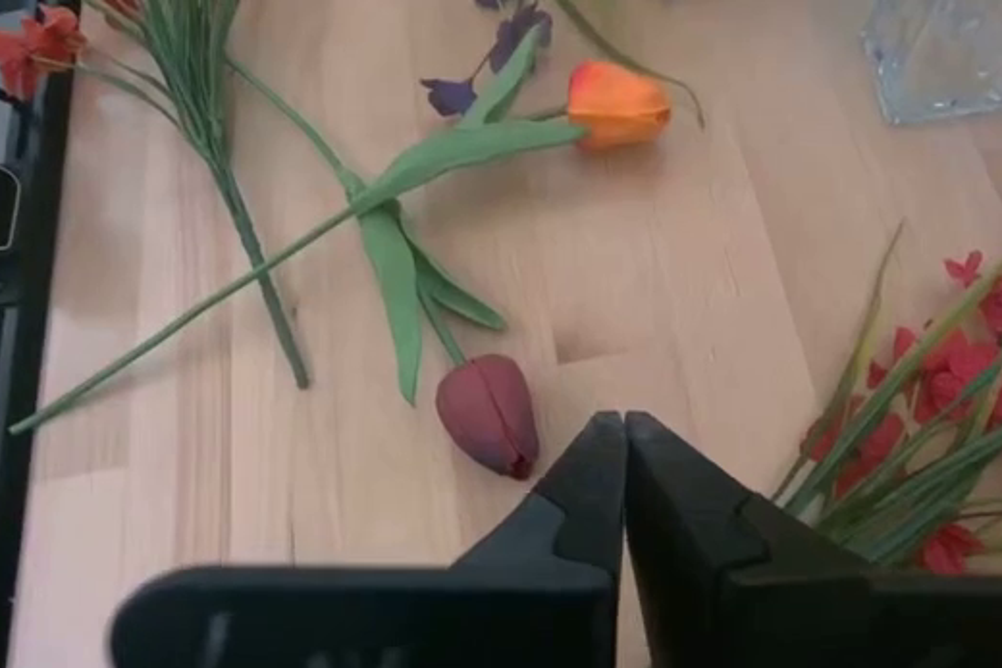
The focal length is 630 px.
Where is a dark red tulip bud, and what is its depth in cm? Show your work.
Location: (488, 412)
Endpoints: (476, 356), (495, 472)
Apparent span = √((495 − 476)² + (472 − 356)²) = 118 px
Physical span ≈ 4.1 cm
Depth = focal length × physical span ÷ apparent span = 630 × 4.1 ÷ 118 = 21.9 cm
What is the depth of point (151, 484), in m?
0.251
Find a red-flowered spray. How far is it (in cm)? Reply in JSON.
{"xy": [995, 393], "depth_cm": 20.6}
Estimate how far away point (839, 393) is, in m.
0.229
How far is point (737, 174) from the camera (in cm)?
26.5
